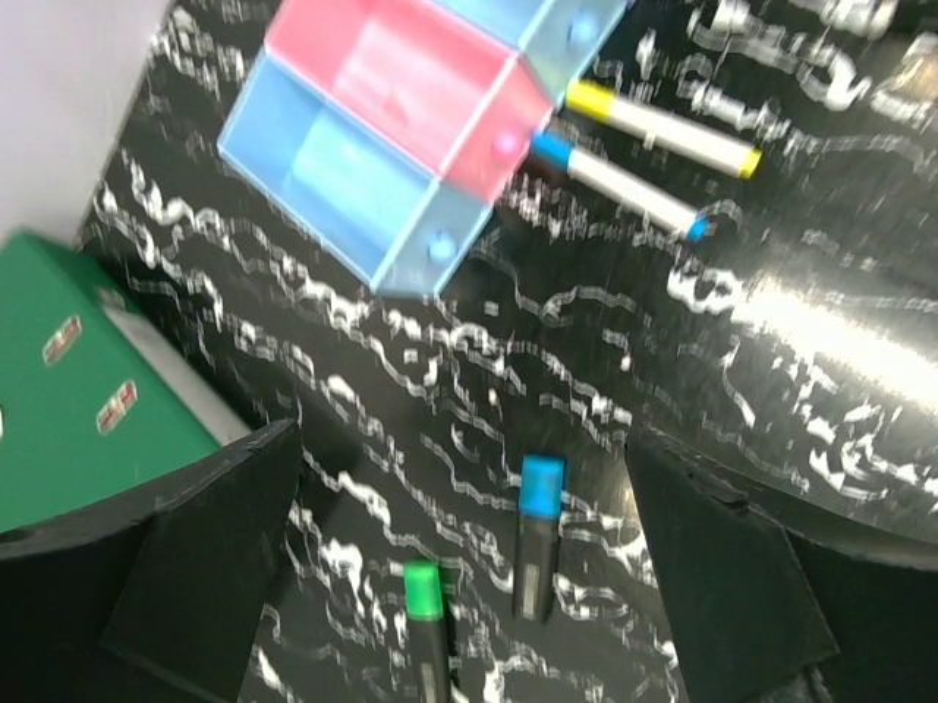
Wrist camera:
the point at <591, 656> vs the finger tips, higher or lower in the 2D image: lower
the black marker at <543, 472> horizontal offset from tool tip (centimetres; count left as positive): -4.6
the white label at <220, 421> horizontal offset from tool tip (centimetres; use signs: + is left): +18.7
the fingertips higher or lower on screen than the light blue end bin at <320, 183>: lower
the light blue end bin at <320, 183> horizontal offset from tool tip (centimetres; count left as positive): +11.6
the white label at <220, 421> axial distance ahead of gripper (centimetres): 15.7
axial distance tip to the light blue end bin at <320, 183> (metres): 0.301
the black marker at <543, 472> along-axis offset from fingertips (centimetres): 9.4
